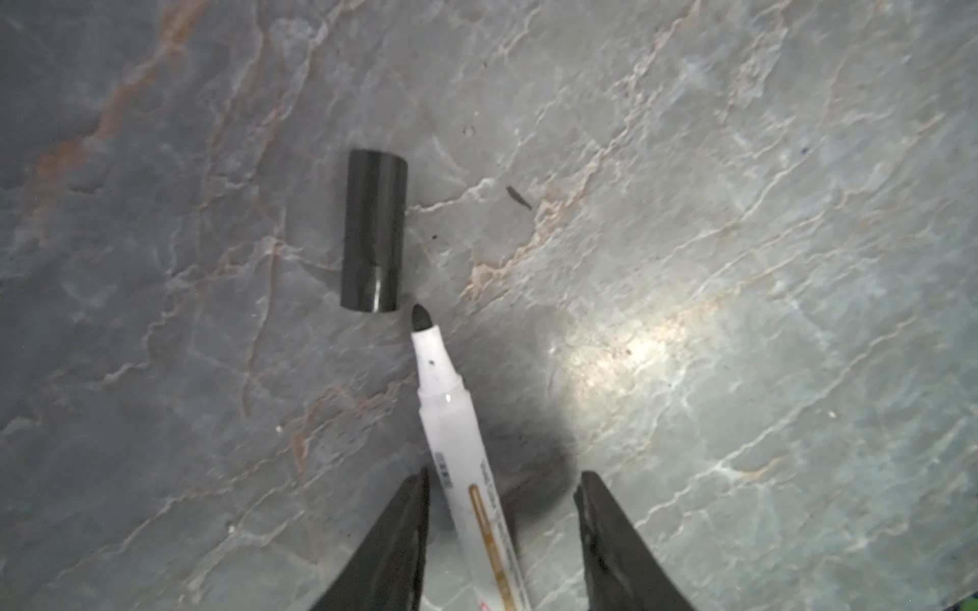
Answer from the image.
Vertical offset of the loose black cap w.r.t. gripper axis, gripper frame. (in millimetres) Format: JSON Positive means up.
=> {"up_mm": 66}
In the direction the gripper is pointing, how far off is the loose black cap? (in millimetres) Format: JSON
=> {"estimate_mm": 16}
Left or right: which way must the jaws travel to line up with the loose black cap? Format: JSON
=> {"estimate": "left"}
